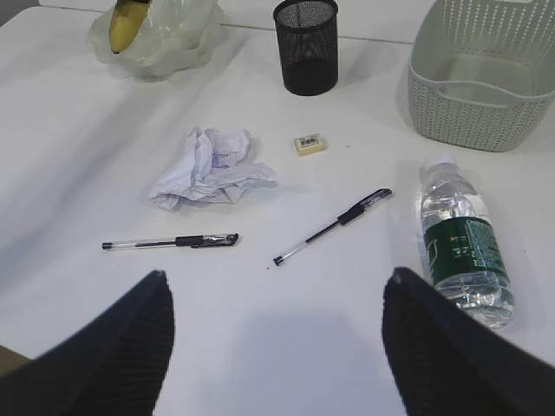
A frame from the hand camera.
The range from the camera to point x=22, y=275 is 47cm.
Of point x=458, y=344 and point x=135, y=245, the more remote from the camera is point x=135, y=245.
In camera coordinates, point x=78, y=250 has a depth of 48cm.
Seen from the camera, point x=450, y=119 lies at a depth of 47cm.
